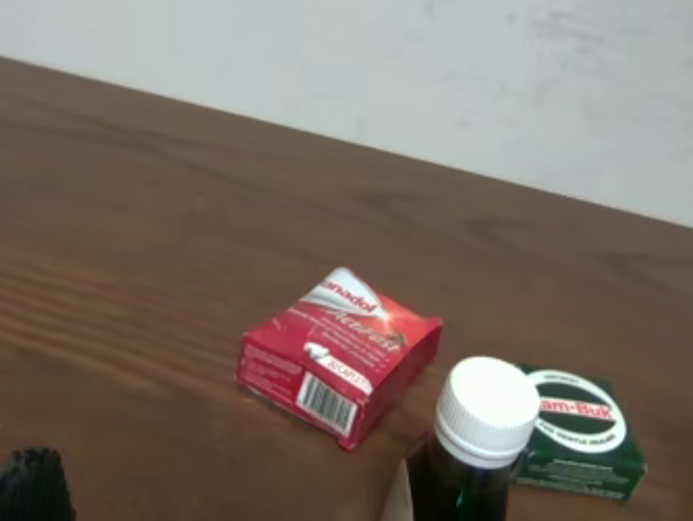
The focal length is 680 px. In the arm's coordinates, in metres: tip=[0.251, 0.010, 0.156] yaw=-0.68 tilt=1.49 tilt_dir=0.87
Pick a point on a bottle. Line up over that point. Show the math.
Bottle: pixel (461, 490)
Going straight down, the gripper lands: below the image
Offset right in the image: about 0.048 m
Offset up in the image: about 0.075 m
Image right, in the arm's axes = (cos(yaw), sin(yaw)) = (cos(-0.68), sin(-0.68)) = (0.778, -0.629)
Image up, in the arm's axes = (-sin(yaw), cos(yaw)) = (0.629, 0.778)
Move = offset right * image right + offset up * image up = 0.048 * (0.778, -0.629) + 0.075 * (0.629, 0.778) = (0.085, 0.028) m
Target = tip + move = (0.251, 0.010) + (0.085, 0.028) = (0.336, 0.038) m
Distance to move = sqrt(0.085^2 + 0.028^2) = 0.089 m
Lined up already (within 0.02 m)? 0.089 >= 0.02, so no
